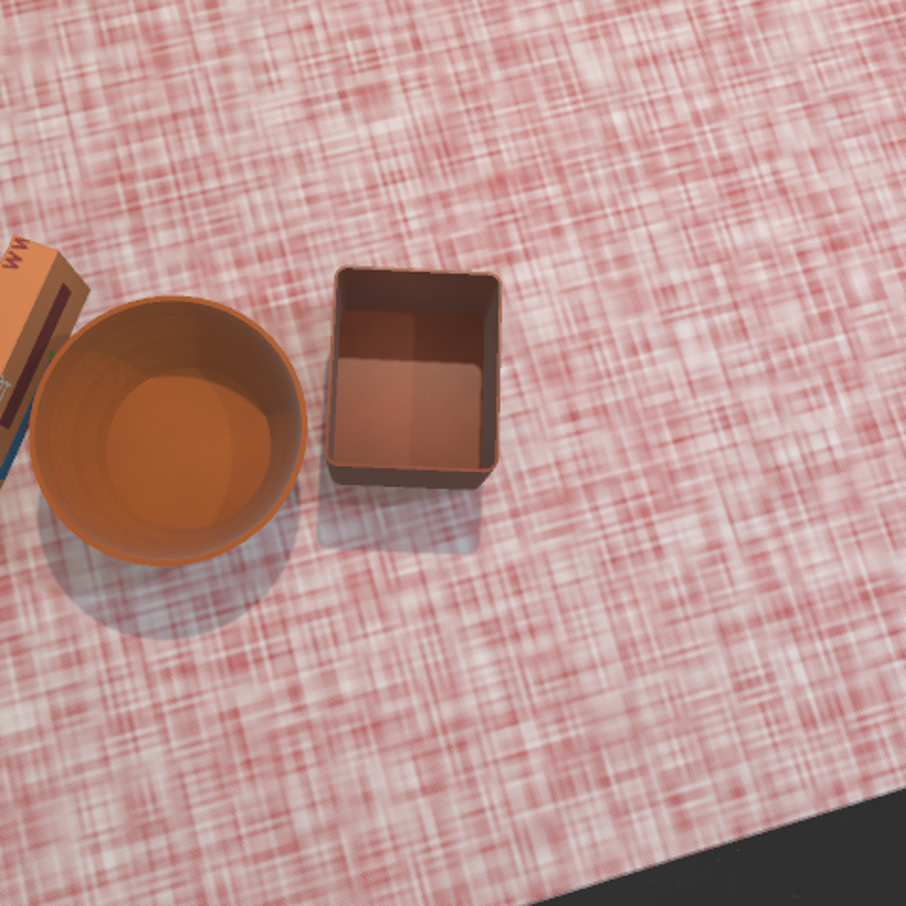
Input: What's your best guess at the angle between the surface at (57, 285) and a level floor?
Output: ~90 deg.
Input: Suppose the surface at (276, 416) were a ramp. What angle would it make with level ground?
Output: ~63 deg.
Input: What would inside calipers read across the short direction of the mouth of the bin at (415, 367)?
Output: ~8.4cm.
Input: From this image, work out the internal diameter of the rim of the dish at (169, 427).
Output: ~13.3cm.
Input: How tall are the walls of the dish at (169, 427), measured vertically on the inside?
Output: ~5.4cm.
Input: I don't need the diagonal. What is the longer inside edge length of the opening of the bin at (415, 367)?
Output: ~10.2cm.
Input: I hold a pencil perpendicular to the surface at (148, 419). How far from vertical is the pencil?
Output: ~0 deg.
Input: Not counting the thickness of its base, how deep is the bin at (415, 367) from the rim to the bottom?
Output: ~6.4cm.
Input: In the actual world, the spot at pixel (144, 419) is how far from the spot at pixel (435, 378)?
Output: ~16.5cm.
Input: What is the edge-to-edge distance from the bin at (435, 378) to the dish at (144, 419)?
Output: ~0.9cm.
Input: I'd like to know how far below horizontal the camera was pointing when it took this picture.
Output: ~79 deg.
